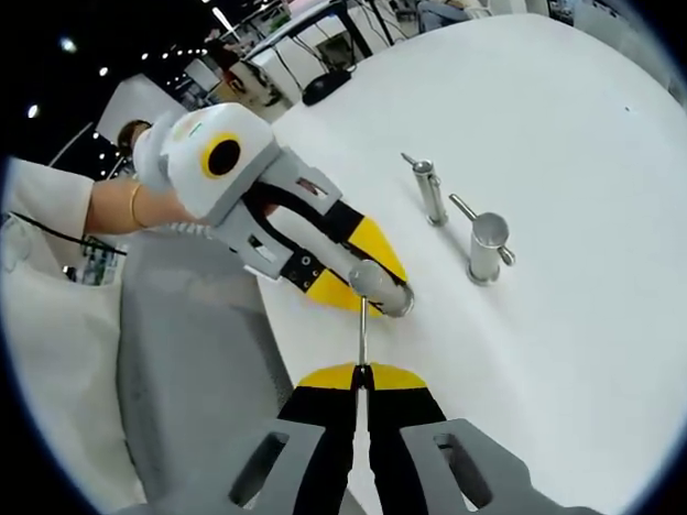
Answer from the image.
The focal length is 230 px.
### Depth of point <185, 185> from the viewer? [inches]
Approximately 4.1in.

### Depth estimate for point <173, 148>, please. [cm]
Approximately 9.2cm.

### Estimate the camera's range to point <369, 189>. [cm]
Approximately 22.5cm.

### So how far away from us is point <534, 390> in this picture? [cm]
Approximately 9.6cm.

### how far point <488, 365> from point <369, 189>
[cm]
Approximately 18.8cm.

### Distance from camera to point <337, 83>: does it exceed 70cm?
No.

